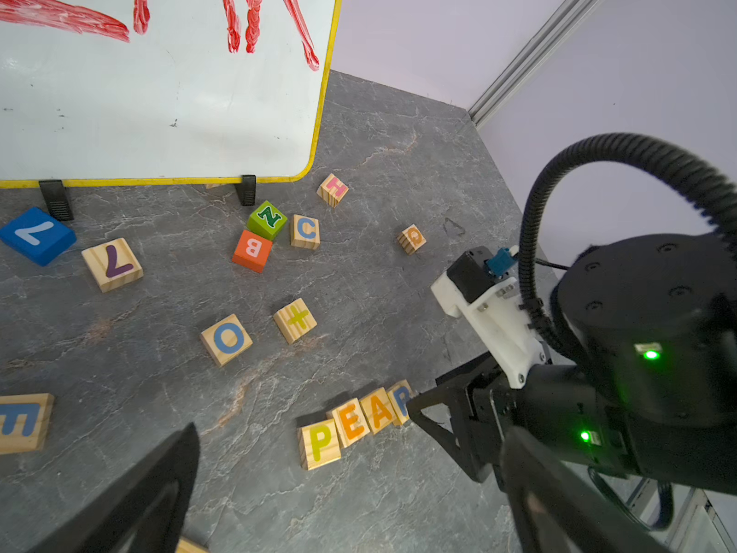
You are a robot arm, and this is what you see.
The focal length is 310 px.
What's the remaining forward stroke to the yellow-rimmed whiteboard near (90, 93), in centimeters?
The yellow-rimmed whiteboard near (90, 93) is 19.2 centimeters ahead.
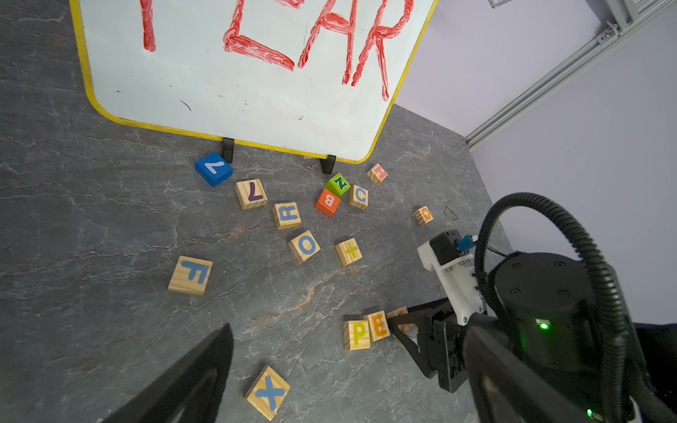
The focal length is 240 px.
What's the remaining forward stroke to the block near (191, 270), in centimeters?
The block near (191, 270) is 12.2 centimeters ahead.
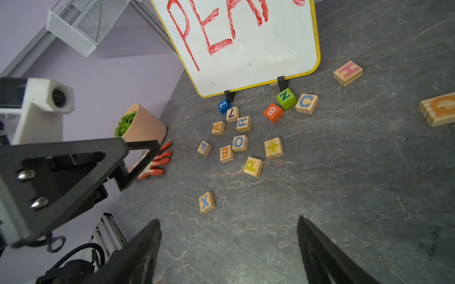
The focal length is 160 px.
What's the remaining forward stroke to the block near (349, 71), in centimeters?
The block near (349, 71) is 22.1 centimeters ahead.
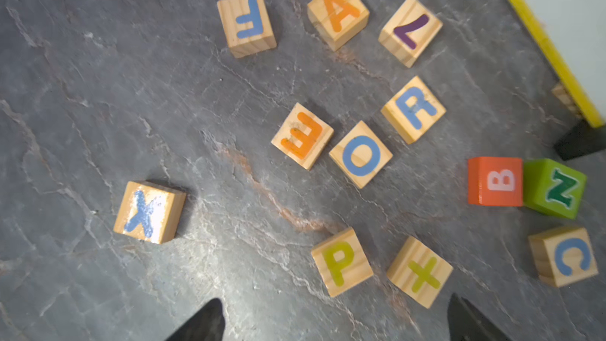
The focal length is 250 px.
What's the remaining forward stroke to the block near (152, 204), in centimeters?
The block near (152, 204) is 6.4 centimeters ahead.
